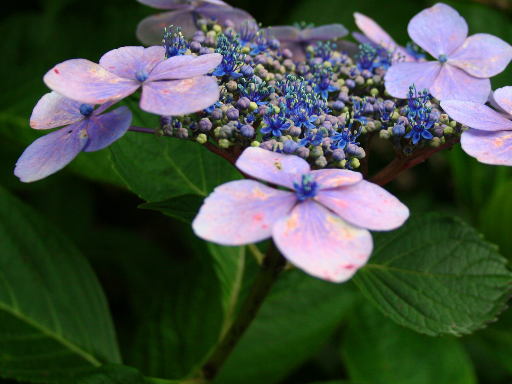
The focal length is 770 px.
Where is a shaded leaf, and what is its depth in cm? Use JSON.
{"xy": [436, 276], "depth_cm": 17.1}
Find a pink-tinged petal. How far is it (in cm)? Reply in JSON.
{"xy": [241, 213], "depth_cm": 13.1}
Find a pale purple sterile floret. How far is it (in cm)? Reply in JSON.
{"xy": [300, 214], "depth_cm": 13.4}
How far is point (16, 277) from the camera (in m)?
0.20
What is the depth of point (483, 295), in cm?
16.7
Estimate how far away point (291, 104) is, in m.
0.15
